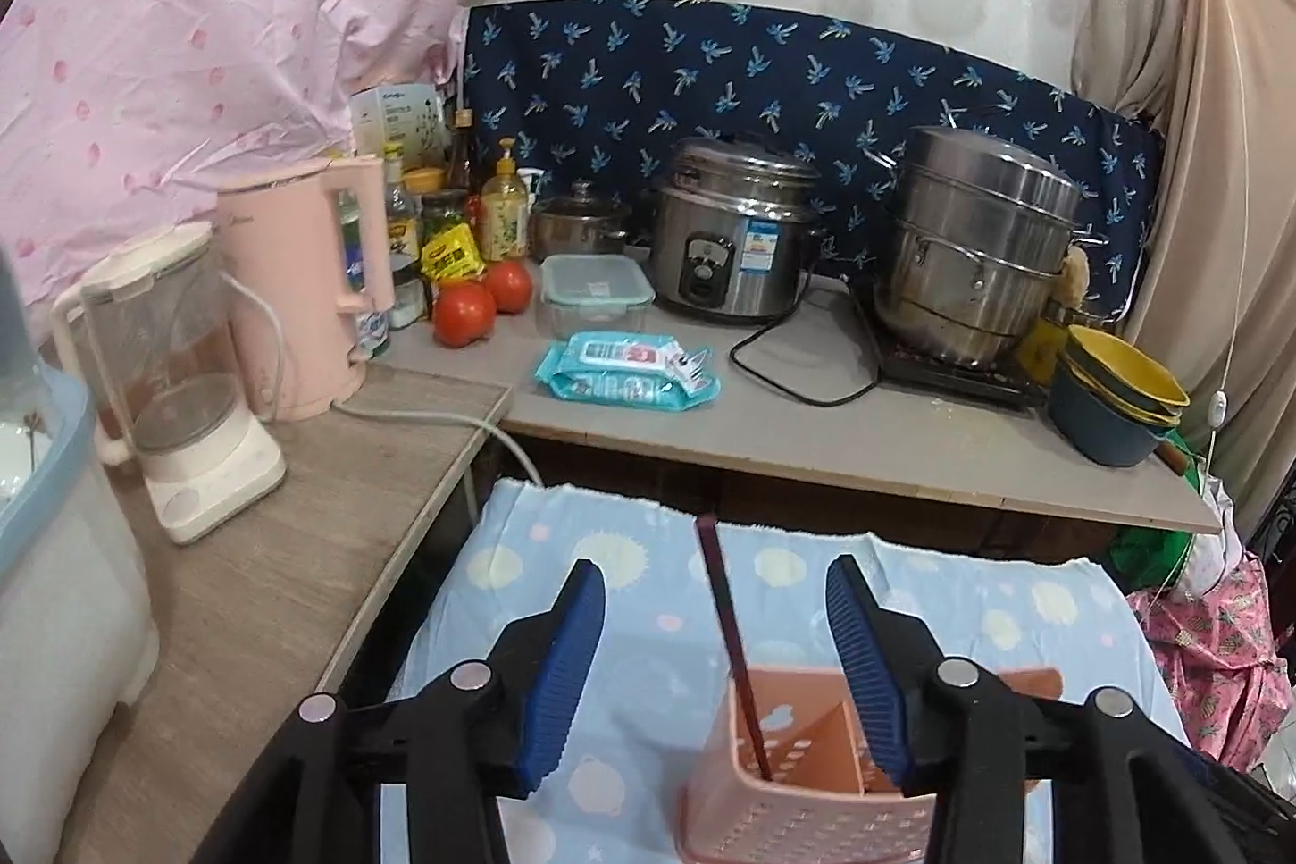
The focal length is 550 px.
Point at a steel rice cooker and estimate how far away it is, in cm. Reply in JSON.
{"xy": [738, 225], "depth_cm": 72.0}
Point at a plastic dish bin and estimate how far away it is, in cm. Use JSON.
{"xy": [609, 294], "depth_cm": 68.7}
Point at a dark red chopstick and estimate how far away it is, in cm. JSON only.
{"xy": [713, 556], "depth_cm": 18.6}
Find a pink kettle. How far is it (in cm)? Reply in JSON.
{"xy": [281, 241], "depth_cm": 35.0}
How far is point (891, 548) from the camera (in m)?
0.507
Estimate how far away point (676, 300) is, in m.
0.790
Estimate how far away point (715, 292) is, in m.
0.765
